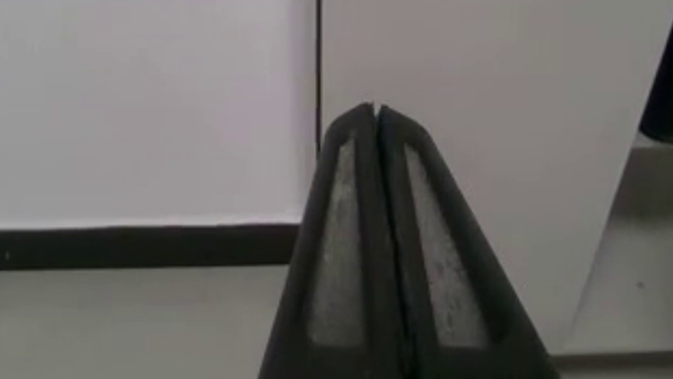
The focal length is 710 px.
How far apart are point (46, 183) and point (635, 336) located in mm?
644

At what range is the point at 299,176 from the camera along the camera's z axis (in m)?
0.818

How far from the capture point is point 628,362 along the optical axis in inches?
31.34

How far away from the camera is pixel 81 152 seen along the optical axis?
30.86 inches

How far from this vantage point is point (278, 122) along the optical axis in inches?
30.56

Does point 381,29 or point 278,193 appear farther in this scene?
point 278,193

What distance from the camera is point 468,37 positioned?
0.440m

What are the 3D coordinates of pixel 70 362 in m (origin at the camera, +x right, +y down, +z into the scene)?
(-0.298, 0.194, 0.798)

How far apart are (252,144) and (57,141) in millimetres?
214

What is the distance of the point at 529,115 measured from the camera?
1.596 feet

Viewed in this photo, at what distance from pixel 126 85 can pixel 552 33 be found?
0.457 metres

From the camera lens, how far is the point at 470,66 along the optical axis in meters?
0.453

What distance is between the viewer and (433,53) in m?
0.443

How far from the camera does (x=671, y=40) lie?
668 millimetres

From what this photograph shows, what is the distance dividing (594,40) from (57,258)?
67.9 centimetres

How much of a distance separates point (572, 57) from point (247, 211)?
0.484 meters

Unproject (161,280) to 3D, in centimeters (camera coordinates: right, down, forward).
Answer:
(-21.6, 11.2, 87.9)

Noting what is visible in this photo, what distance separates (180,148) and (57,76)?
15.0cm

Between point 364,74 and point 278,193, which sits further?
point 278,193

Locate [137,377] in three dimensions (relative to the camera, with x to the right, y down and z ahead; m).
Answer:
(-0.219, 0.207, 0.786)
